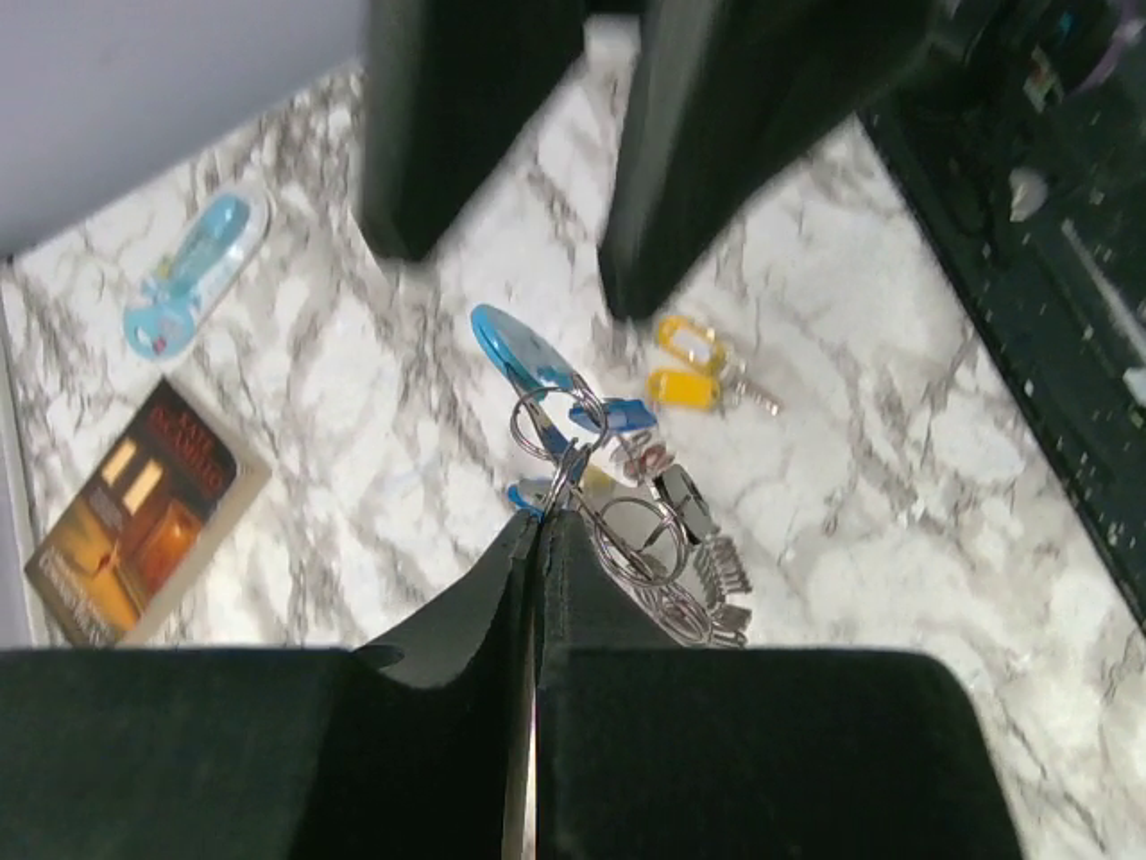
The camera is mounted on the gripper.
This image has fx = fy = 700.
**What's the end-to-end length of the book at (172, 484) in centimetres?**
20.0 cm.

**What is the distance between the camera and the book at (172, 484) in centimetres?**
52.8 cm.

